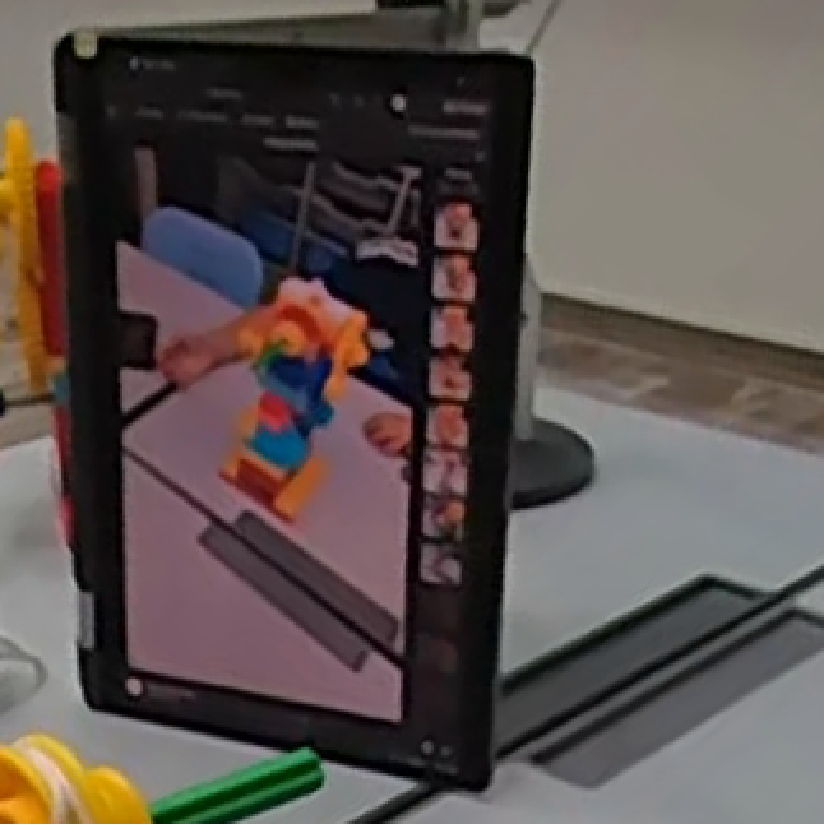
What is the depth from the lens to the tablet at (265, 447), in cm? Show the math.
Opposite edges: (346, 15), (346, 764)
True size across the view ≈ 31.7 cm
Size in pixels = 764 - 15 = 749 px
Focal length ≈ 1760 px
Depth = focal length · true size / size in pixels = 1760 · 31.7 / 749 = 74.5 cm
